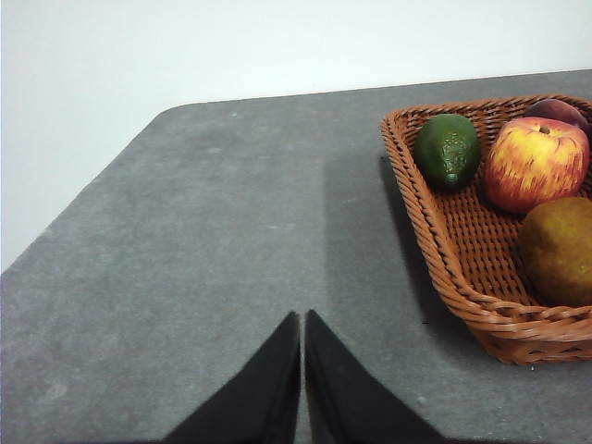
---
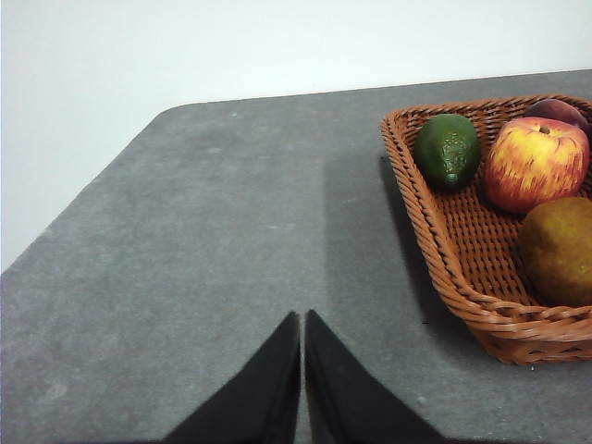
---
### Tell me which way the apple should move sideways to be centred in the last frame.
left

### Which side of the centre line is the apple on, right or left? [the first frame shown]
right

